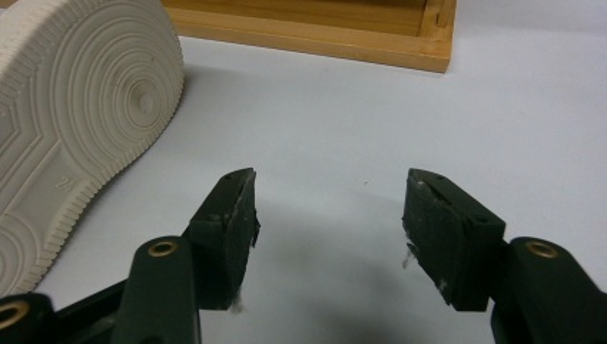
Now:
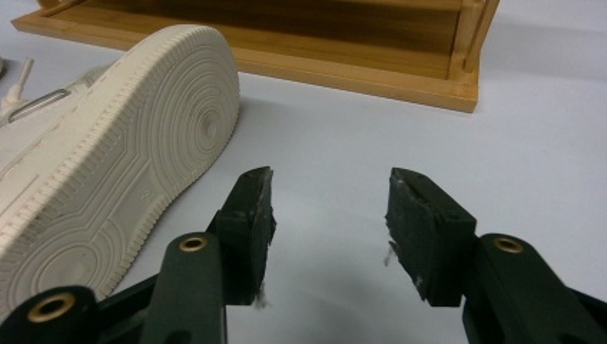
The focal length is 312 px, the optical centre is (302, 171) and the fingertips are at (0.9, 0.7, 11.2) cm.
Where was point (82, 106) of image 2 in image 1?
out of view
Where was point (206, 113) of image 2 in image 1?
[136, 84]
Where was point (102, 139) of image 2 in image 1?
out of view
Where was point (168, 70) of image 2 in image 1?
[67, 30]
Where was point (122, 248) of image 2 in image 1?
[35, 245]
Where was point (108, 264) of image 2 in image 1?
[16, 264]
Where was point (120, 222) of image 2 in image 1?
[27, 216]
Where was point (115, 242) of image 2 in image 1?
[22, 239]
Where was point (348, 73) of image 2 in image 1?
[308, 34]
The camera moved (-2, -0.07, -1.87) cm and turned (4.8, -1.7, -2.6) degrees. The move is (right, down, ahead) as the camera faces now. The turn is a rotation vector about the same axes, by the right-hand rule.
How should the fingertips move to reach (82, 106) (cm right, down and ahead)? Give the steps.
Same point in image 1: out of view, so can't triangulate
Depth ≈ 11.9 cm
Right of the camera = (x − centre x) × depth / focal length = (82 − 302) × 11.9 / 312 = -8.4 cm
Down from the camera = (y − centre y) × depth / focal length = (106 − 171) × 11.9 / 312 = -2.5 cm
Offset = (right, down, depth) − fingertips = (-8.4, -2.5, 11.9) − (0.9, 0.7, 11.2) = (-9.3, -3.2, 0.7) cm
Between the fingers? no
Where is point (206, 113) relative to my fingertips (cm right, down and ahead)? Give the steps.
Same point in image 1: (136, 84)
Lens distortion: small
Corrected for the turn = (136, 84) rotated by (-4.8, 1.7, 2.6) degrees = (154, 106)
Parallax in x = 154 − 206 = -52 px
Pixels from centre = 154 − 302 = -148 px
Depth = (focal length × move right − pixels from centre × move ahead) / parallax = (312 × (-2) − (-148) × (-1.87)) / (-52) = (-624 − 276.76) / (-52) = -900.76 / (-52) = 17.3 cm
Right of the camera = (x − centre x) × depth / focal length = (206 − 302) × 17.3 / 312 = -5.3 cm
Down from the camera = (y − centre y) × depth / focal length = (113 − 171) × 17.3 / 312 = -3.2 cm
Offset = (right, down, depth) − fingertips = (-5.3, -3.2, 17.3) − (0.9, 0.7, 11.2) = (-6.2, -3.9, 6.1) cm
Between the fingers? no
